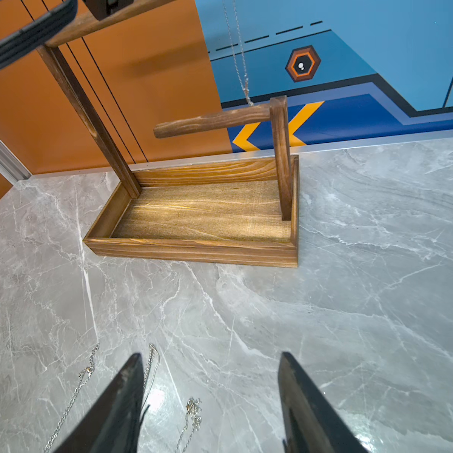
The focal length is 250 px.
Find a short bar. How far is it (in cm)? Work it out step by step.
Location: (210, 119)
Opposite edges: (153, 133), (269, 111)
Apparent size = sqrt((269 - 153)^2 + (133 - 111)^2) = 118 px
Physical size ≈ 12.9 cm
Depth = focal length * physical size / apparent size = 250 * 12.9 / 118 = 27.3 cm
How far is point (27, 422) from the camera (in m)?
0.27
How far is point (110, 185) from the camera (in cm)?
53.1
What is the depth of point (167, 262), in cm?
35.7
